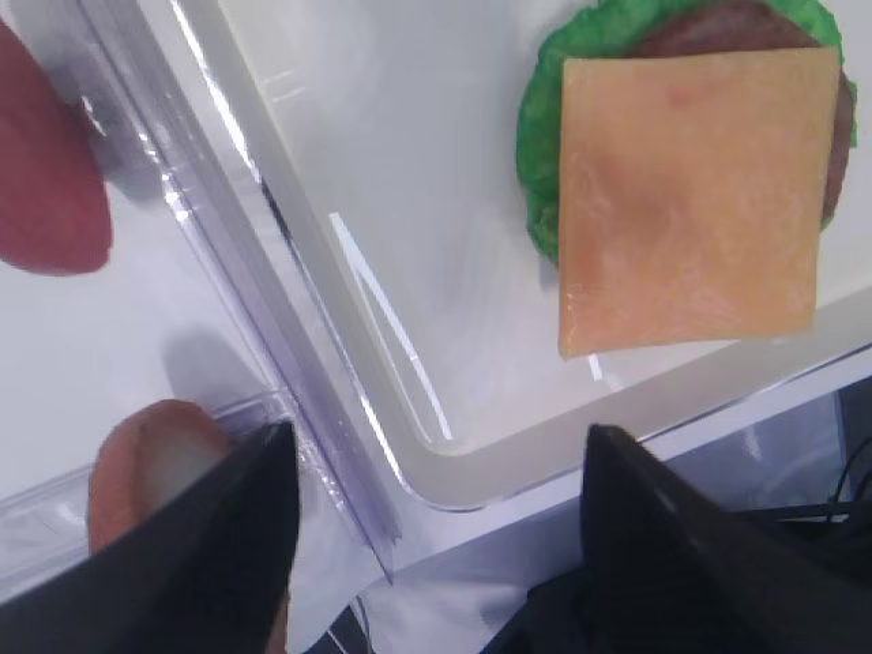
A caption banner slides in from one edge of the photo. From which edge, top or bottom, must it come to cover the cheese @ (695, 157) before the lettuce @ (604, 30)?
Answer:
Bottom
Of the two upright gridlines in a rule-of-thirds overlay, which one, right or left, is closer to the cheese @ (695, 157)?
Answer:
Right
